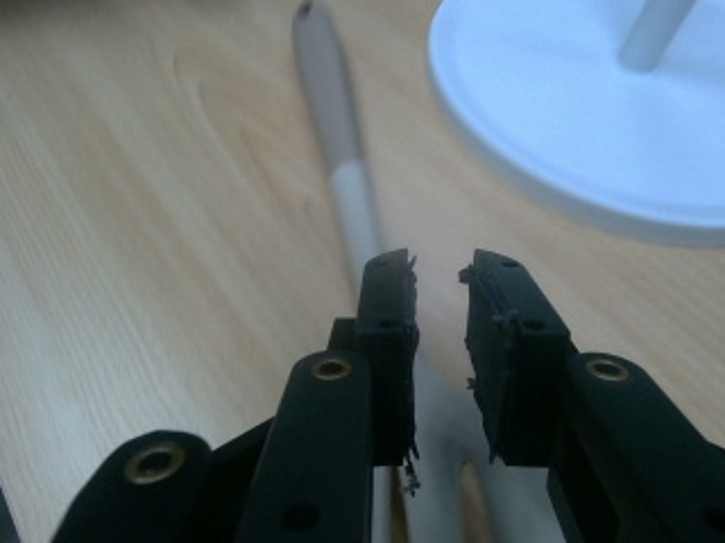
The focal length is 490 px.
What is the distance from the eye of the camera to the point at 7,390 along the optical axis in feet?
0.518

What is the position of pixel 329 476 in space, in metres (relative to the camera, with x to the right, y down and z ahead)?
(-0.003, 0.022, 0.053)

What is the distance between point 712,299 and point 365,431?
176 mm

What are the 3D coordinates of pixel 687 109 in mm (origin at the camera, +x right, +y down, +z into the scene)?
(152, -76, 220)

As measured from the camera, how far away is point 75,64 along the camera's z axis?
9.52 inches

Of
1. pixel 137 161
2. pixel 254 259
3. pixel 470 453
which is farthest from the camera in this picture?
pixel 137 161

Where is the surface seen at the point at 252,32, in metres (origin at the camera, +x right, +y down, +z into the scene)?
(-0.057, -0.125, 0.259)

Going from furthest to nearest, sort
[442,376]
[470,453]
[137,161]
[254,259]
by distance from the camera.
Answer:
[137,161] > [254,259] > [442,376] > [470,453]

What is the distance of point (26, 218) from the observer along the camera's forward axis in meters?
0.193

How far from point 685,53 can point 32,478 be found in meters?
0.327

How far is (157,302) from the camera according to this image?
6.87 inches

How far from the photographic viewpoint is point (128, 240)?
0.188 m

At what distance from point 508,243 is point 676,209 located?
67 millimetres

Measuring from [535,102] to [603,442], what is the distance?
194mm

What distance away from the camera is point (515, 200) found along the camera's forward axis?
0.201 m

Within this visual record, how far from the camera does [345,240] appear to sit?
188mm

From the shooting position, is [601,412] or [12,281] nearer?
[601,412]

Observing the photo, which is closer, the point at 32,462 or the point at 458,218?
the point at 32,462

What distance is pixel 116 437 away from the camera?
15.1cm

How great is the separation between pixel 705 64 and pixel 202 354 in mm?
272

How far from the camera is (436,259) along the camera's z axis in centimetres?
18.5

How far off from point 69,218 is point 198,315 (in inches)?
2.73
